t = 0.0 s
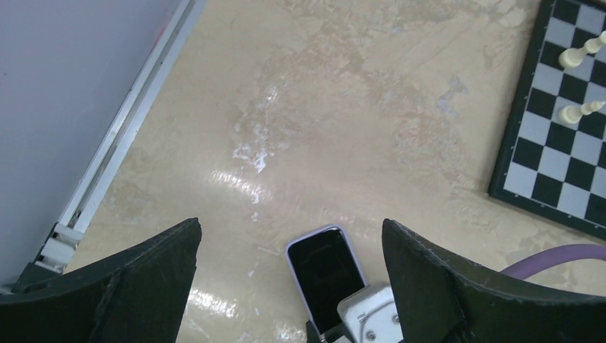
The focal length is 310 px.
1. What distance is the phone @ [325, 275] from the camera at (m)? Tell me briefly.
Looks like 0.353 m.
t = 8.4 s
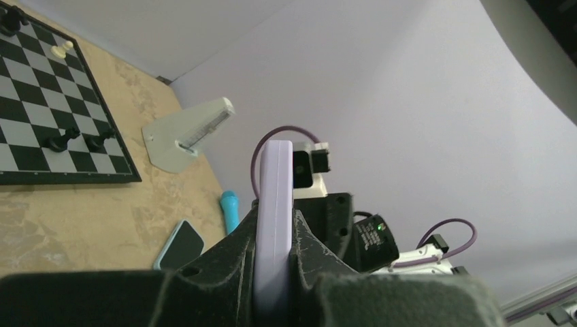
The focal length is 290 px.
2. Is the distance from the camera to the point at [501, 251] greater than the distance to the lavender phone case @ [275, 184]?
yes
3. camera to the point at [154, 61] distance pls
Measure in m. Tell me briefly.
The camera is 0.840 m from the point at [154, 61].
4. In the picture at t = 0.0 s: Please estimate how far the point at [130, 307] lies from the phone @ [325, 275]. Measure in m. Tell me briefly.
Close to 0.286 m.
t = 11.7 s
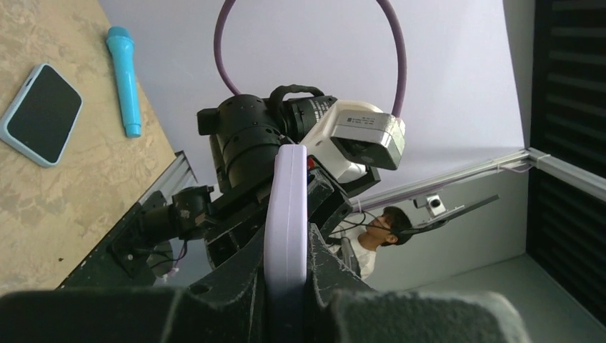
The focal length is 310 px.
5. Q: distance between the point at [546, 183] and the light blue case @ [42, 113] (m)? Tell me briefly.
It's about 3.256 m.
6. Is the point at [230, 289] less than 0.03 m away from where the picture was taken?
no
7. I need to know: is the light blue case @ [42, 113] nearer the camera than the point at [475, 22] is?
yes
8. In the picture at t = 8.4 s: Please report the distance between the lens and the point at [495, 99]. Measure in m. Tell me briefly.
The point at [495, 99] sits about 0.783 m away.
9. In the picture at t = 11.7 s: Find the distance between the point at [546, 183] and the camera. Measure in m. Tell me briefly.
Approximately 2.598 m.
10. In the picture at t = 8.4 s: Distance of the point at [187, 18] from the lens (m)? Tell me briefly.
Estimated at 0.759 m.
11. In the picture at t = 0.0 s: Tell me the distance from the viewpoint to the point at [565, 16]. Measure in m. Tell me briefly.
The point at [565, 16] sits about 0.411 m away.
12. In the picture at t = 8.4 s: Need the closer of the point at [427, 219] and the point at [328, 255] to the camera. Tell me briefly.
The point at [328, 255] is nearer the lens.
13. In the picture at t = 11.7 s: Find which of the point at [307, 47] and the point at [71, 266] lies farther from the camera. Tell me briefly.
The point at [307, 47] is further away.
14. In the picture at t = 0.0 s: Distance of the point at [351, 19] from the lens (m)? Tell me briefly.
It's 0.413 m away.
